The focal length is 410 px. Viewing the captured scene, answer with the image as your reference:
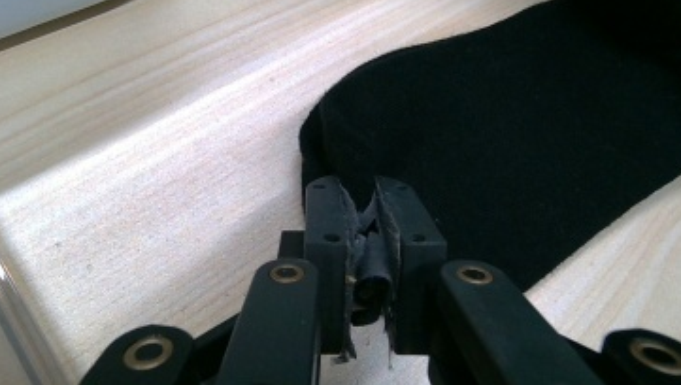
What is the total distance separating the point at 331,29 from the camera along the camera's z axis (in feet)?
0.486

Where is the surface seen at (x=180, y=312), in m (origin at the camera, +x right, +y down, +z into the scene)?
(-0.041, 0.030, 0.102)

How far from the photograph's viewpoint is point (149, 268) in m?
0.104

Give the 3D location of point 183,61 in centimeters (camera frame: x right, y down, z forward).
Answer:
(-5.1, -4.2, 12.9)

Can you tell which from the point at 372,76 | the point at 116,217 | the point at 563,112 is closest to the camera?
the point at 116,217

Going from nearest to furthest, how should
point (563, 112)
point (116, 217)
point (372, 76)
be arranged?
point (116, 217)
point (372, 76)
point (563, 112)

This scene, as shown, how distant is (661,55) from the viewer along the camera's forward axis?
0.168 metres

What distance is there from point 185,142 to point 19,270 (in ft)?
0.173

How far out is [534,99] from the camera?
148 millimetres

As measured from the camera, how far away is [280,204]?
4.68 inches

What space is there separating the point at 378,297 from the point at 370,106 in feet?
0.203

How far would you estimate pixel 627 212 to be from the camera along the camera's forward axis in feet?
0.473

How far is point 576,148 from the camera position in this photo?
14.2cm

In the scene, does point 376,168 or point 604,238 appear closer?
point 376,168

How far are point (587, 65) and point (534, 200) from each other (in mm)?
77

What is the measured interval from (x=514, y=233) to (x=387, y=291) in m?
0.056

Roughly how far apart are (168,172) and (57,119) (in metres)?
0.035

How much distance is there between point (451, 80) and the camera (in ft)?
0.459

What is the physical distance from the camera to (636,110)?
15.9 centimetres

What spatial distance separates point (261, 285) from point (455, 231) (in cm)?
6.4

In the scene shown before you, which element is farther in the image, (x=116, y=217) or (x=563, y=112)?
(x=563, y=112)

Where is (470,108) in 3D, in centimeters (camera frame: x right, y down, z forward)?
(4.2, -2.8, 13.6)
